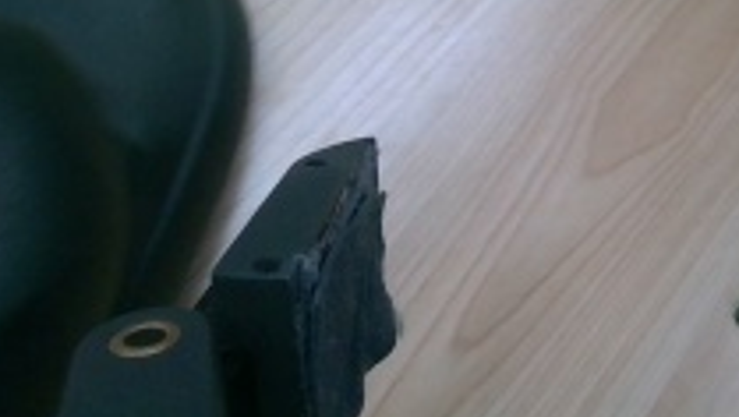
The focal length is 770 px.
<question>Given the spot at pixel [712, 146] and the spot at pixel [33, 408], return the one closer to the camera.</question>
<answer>The spot at pixel [33, 408] is closest.</answer>
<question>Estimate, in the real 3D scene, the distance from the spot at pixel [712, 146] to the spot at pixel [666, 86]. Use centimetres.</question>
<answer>roughly 2.2 centimeters</answer>
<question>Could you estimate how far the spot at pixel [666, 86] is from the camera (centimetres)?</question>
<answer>Approximately 21.0 centimeters.</answer>
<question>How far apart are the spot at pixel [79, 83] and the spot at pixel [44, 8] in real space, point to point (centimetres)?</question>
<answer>About 2.4 centimeters.</answer>
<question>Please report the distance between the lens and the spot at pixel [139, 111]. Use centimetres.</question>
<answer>Roughly 18.5 centimeters.</answer>
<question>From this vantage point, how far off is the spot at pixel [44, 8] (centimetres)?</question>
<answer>I'd say 19.5 centimeters.</answer>
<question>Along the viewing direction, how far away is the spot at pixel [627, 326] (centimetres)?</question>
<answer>Close to 18.6 centimeters.</answer>
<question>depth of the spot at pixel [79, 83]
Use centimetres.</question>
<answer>Looks like 18.6 centimeters.</answer>
